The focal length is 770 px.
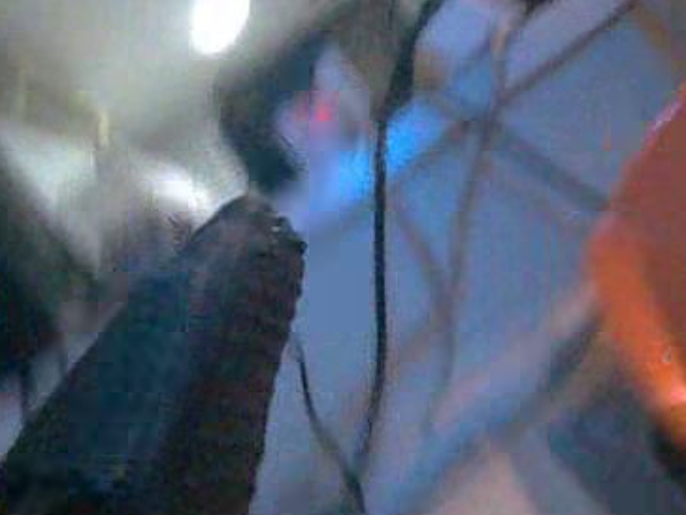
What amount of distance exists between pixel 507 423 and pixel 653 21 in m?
0.313

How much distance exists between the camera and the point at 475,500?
0.471 meters

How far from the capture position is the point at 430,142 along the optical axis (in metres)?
0.555

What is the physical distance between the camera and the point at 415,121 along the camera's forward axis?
1.795 ft

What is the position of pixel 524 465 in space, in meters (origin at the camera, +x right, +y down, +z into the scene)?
(0.111, 0.126, 0.469)

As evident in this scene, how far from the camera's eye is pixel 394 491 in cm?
54.9

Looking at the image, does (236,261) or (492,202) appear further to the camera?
(492,202)

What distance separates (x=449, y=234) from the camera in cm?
56.0

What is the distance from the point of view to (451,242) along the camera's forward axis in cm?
56.0

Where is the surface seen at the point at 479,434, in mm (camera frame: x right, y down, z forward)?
(97, 125, 547)

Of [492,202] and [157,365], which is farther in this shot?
[492,202]

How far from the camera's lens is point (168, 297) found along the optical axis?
0.253 ft

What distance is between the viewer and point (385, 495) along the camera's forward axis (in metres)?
0.550

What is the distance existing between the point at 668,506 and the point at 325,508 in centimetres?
26.5

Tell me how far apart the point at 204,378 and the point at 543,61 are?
0.524m

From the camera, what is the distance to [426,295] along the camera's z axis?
1.842ft

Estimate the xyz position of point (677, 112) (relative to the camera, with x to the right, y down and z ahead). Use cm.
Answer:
(14.4, -6.2, 31.3)

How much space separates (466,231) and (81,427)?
0.508 meters

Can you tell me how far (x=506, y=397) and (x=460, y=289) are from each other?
8.4 centimetres

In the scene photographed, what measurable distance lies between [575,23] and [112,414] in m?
0.541
